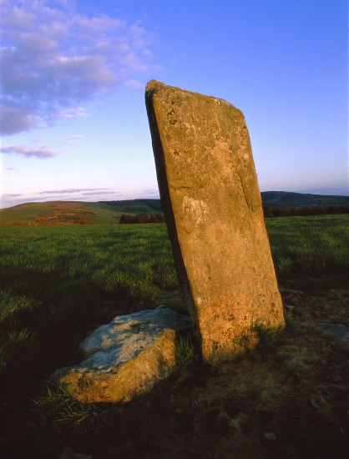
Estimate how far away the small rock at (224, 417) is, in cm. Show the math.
Edge pixels: (217, 415), (230, 420)
Actual size ≈ 9.6 cm
Size in pixels = √((230 - 217)² + (420 - 415)²) = 14 px
Focal length ≈ 280 px
Depth = focal length · actual size / size in pixels = 280 · 9.6 / 14 = 192.0 cm
